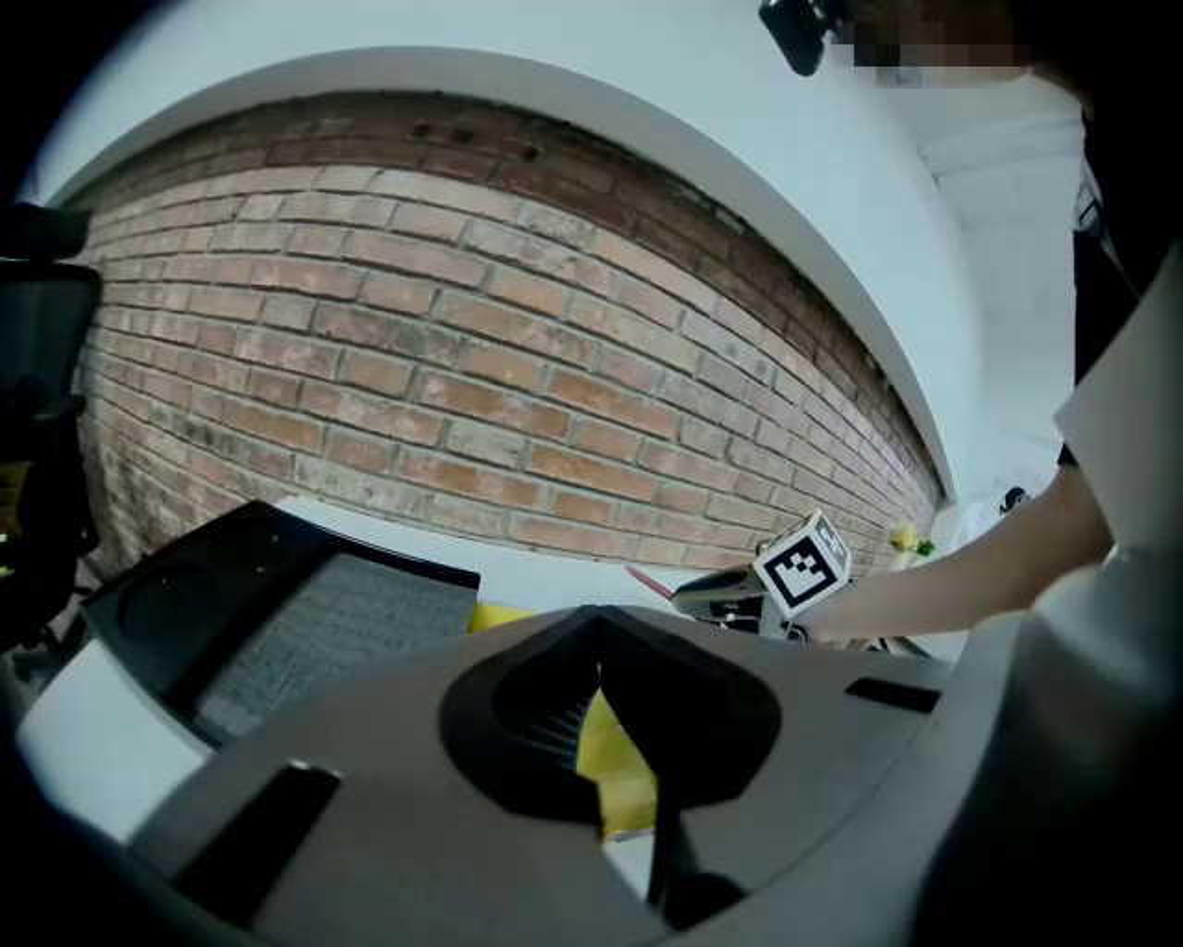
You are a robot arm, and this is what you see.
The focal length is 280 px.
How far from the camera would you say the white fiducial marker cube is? 20.5 cm
